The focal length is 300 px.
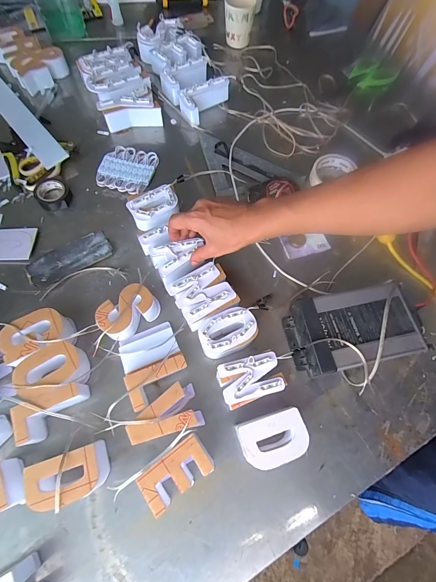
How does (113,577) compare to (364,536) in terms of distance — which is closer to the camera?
(113,577)

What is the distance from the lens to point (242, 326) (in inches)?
16.71

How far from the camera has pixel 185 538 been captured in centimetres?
36.9

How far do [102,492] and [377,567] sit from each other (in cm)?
111.4

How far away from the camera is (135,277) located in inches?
19.60

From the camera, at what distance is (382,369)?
45.5cm

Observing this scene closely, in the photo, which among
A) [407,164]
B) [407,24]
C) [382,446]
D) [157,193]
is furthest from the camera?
[407,24]

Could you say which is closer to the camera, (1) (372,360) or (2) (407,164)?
(2) (407,164)

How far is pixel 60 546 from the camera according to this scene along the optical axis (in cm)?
36.4

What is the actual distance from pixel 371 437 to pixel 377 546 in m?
0.94

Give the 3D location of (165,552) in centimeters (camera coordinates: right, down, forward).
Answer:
(-6.4, 32.0, 36.5)

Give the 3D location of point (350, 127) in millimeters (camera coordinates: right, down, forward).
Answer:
(291, -357, 652)

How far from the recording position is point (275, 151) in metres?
0.62

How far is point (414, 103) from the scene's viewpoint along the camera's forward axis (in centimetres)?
70.4

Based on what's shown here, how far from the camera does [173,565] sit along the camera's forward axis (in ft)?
1.18

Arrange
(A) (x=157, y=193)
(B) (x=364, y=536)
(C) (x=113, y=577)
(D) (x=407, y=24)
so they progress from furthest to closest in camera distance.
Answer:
(D) (x=407, y=24) > (B) (x=364, y=536) > (A) (x=157, y=193) > (C) (x=113, y=577)

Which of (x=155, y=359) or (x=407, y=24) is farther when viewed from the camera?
(x=407, y=24)

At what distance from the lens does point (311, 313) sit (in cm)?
43.2

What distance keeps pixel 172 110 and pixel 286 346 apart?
0.56 meters

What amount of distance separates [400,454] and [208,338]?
12.19 inches

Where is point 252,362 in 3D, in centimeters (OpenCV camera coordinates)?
(4.6, 9.7, 40.2)

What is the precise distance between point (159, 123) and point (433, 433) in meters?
0.74

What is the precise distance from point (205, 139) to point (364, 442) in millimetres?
616
